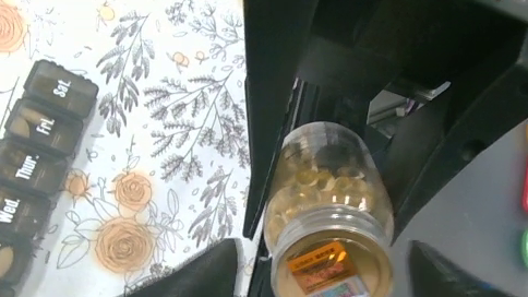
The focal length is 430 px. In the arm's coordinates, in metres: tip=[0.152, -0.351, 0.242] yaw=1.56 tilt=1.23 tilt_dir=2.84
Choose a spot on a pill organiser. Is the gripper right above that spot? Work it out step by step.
Pill organiser: at (28, 162)
Going straight down, the gripper lands at: (323, 250)
Gap right in the picture ≈ -0.082 m
Gap up in the picture ≈ 0.065 m
Picture right, in the arm's axes = (cos(yaw), sin(yaw)) = (cos(1.56), sin(1.56)) = (0.011, 1.000)
Picture up, in the arm's axes = (-sin(yaw), cos(yaw)) = (-1.000, 0.011)
Move = gap right * picture right + gap up * picture up = -0.082 * (0.011, 1.000) + 0.065 * (-1.000, 0.011) = (-0.066, -0.081) m
New position = tip + move = (0.152, -0.351) + (-0.066, -0.081) = (0.086, -0.432) m
Distance to move = sqrt((-0.066)^2 + (-0.081)^2) = 0.104 m
Lined up (within 0.02 m)? 0.104 >= 0.02, so no
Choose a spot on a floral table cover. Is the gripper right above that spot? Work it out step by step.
Floral table cover: at (135, 11)
Going straight down, the gripper lands at: (323, 250)
Gap right in the picture ≈ -0.029 m
Gap up in the picture ≈ 0.209 m
Picture right, in the arm's axes = (cos(yaw), sin(yaw)) = (cos(1.56), sin(1.56)) = (0.011, 1.000)
Picture up, in the arm's axes = (-sin(yaw), cos(yaw)) = (-1.000, 0.011)
Move = gap right * picture right + gap up * picture up = -0.029 * (0.011, 1.000) + 0.209 * (-1.000, 0.011) = (-0.209, -0.027) m
New position = tip + move = (0.152, -0.351) + (-0.209, -0.027) = (-0.057, -0.378) m
Distance to move = sqrt((-0.209)^2 + (-0.027)^2) = 0.211 m
Lined up (within 0.02 m)? 0.211 >= 0.02, so no
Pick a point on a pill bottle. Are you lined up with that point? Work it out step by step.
Pill bottle: at (330, 222)
Going straight down, the gripper lands at: (323, 250)
Gap right in the picture ≈ -0.011 m
Gap up in the picture ≈ 0.006 m
Picture right, in the arm's axes = (cos(yaw), sin(yaw)) = (cos(1.56), sin(1.56)) = (0.011, 1.000)
Picture up, in the arm's axes = (-sin(yaw), cos(yaw)) = (-1.000, 0.011)
Move = gap right * picture right + gap up * picture up = -0.011 * (0.011, 1.000) + 0.006 * (-1.000, 0.011) = (-0.006, -0.011) m
New position = tip + move = (0.152, -0.351) + (-0.006, -0.011) = (0.146, -0.362) m
Distance to move = sqrt((-0.006)^2 + (-0.011)^2) = 0.013 m
Lined up (within 0.02 m)? 0.013 < 0.02, so yes
